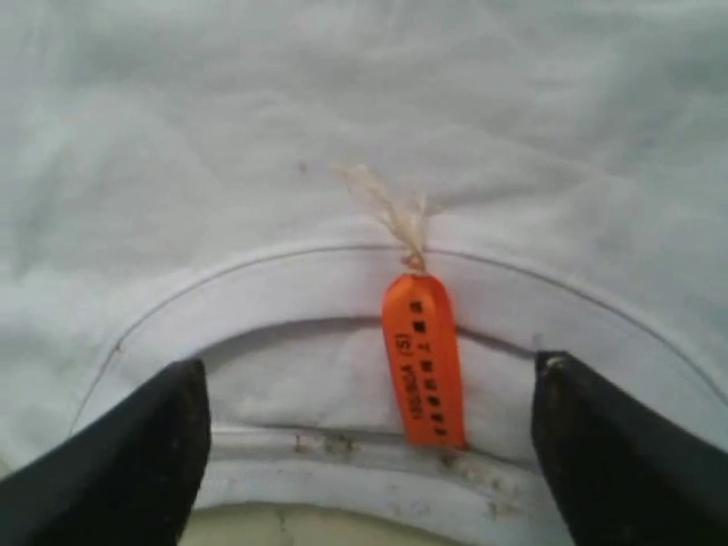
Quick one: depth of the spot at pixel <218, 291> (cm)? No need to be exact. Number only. 15
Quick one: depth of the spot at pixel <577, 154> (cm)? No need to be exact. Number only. 13
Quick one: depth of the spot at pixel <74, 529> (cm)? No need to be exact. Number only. 7
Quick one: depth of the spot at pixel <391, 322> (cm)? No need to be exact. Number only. 13
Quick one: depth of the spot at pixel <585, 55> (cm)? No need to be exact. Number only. 13
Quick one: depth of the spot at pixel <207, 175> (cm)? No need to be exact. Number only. 16
